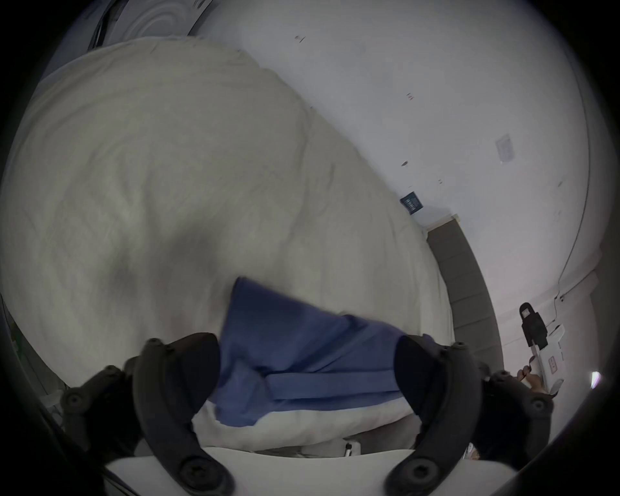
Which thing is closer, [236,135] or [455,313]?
[236,135]

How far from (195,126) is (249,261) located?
0.220 meters

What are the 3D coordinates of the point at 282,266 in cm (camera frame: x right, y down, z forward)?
(-3.4, 2.2, 22.0)

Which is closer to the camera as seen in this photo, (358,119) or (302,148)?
(302,148)

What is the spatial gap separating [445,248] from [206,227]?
1.385 metres

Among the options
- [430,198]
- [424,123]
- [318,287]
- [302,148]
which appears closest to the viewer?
[318,287]

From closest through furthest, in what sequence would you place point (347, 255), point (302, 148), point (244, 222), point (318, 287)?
1. point (244, 222)
2. point (318, 287)
3. point (347, 255)
4. point (302, 148)

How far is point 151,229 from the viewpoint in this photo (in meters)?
0.126

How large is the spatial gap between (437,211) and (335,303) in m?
1.421

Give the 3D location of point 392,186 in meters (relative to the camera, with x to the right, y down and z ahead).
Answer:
(0.569, -0.433, 1.147)

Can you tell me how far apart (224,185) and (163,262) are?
0.121 metres

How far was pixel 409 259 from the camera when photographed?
643 mm

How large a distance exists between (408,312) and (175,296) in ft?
1.752

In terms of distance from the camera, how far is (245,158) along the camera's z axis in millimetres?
246

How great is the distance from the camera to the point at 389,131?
869 mm

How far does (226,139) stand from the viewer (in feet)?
0.758

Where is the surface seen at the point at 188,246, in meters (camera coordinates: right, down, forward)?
(-0.115, -0.002, 0.150)

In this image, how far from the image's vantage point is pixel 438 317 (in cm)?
68.6

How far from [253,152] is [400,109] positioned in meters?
0.988

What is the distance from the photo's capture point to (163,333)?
0.107 meters

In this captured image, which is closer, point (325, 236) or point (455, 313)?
point (325, 236)

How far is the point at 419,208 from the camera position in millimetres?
1236

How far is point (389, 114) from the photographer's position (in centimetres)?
79.2
